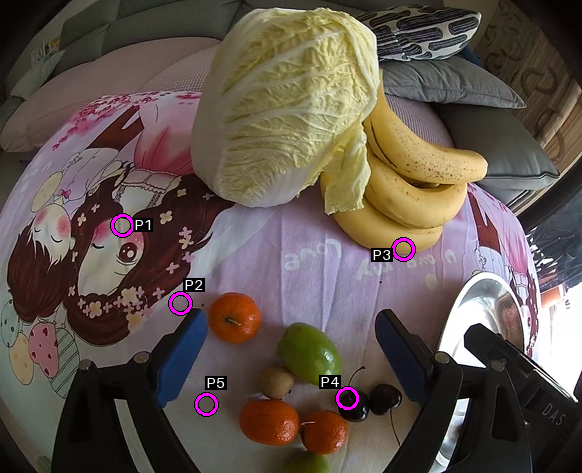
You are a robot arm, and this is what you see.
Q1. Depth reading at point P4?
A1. 15.9 cm.

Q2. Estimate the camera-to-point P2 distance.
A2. 17.5 cm.

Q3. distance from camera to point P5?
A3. 13.5 cm.

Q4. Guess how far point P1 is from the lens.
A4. 19.0 cm.

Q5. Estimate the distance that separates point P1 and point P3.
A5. 32.1 cm.

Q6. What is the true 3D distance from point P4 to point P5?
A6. 11.8 cm.

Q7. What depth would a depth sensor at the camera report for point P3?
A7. 24.1 cm.

